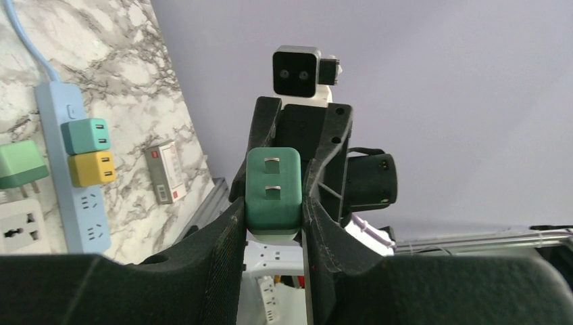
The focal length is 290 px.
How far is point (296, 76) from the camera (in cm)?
27.1
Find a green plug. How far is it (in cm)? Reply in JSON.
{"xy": [273, 189], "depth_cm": 13.8}
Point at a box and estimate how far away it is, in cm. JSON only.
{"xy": [161, 158], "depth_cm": 54.7}
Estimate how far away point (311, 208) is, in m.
0.122
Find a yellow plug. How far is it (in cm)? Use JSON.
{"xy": [92, 169], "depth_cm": 36.0}
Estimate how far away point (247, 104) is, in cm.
75.4
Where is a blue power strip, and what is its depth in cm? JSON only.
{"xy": [58, 95], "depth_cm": 36.6}
